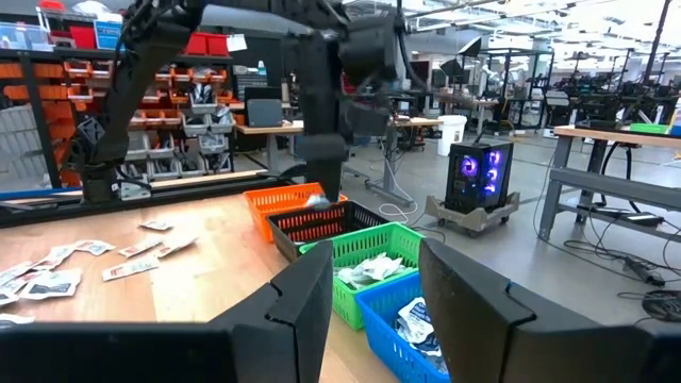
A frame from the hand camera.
### the 3d offset from hand to the blue bin @ column 386, row 298 in hand frame
Report lengths in cm.
Right: 3.2 cm, down: 15.6 cm and forward: 18.0 cm

### How far forward is the green bin @ column 391, row 238, measured from the fingertips along where the gripper points, in cm?
32.7 cm

### Need the left-right offset of the green bin @ column 391, row 238 wrt the fingertips. Report lengths in cm.
Right: 5.6 cm

